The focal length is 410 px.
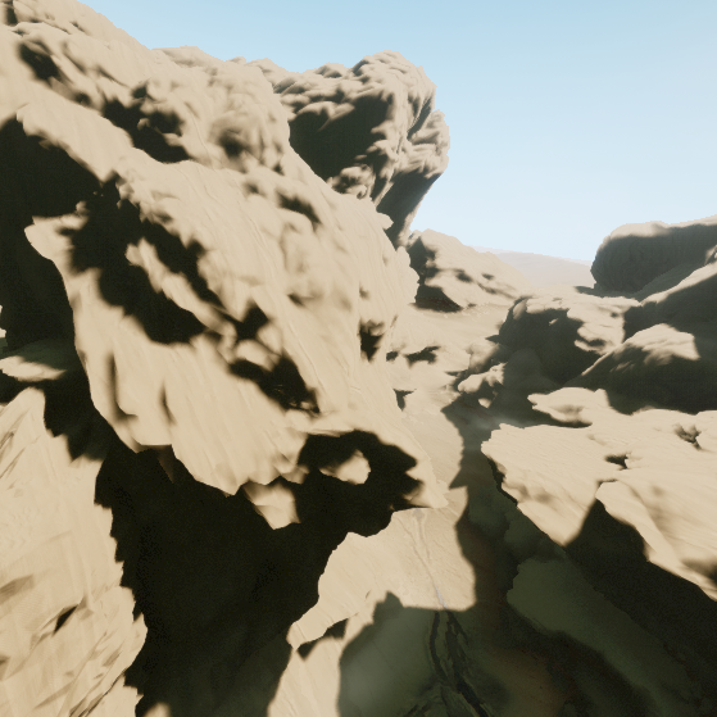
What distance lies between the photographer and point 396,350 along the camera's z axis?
7857 cm

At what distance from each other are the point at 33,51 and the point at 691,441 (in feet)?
200

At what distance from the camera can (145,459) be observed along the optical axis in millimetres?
22436

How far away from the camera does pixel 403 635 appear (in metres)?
37.9

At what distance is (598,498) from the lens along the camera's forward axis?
29380 millimetres

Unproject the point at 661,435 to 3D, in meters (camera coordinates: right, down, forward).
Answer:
(27.35, 6.89, 38.57)

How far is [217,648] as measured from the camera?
2435 cm

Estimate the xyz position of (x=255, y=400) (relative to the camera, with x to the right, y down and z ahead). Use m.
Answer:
(-6.31, 2.53, 24.85)

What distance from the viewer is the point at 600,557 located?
2917 cm

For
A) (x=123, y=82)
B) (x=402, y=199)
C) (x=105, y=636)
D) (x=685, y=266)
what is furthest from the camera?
(x=685, y=266)

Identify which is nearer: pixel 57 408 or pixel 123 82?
pixel 57 408

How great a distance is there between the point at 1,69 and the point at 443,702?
2263 inches

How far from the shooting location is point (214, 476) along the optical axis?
2187cm

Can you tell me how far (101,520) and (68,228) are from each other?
1909cm

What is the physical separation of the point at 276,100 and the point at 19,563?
1432 inches

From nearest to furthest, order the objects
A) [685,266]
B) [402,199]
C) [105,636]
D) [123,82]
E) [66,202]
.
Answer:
[105,636] → [66,202] → [123,82] → [402,199] → [685,266]

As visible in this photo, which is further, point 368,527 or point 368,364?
point 368,364

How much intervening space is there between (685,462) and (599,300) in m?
34.8

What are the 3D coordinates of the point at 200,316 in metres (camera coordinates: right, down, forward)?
(-9.81, -2.66, 24.95)

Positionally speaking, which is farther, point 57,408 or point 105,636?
point 57,408

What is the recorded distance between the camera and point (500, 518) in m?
48.8

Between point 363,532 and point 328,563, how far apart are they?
16.0 m

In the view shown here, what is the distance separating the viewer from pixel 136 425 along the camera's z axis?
21.4 meters
